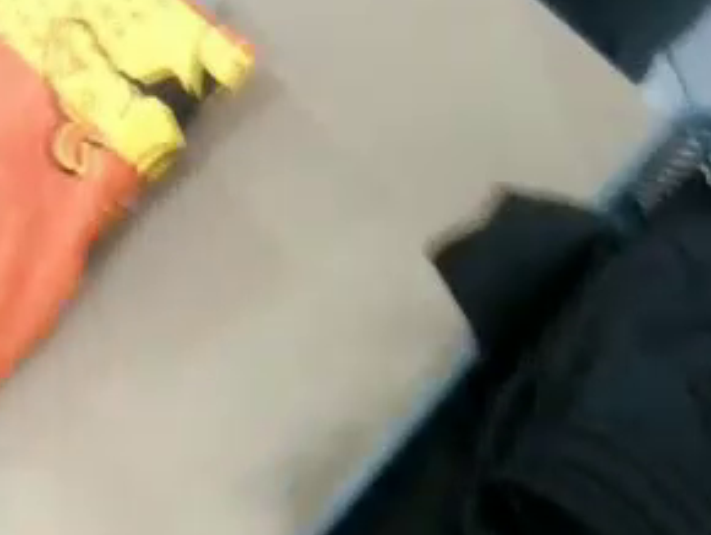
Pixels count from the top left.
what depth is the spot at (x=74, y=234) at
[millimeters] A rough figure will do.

Close to 412 millimetres.

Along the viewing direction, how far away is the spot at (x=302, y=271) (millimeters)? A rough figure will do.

462 millimetres or so.

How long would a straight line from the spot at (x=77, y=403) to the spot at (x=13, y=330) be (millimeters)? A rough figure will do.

Close to 55 millimetres.

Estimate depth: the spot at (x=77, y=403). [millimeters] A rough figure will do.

Around 454 millimetres.

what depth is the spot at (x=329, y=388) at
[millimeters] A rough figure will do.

Around 452 millimetres.

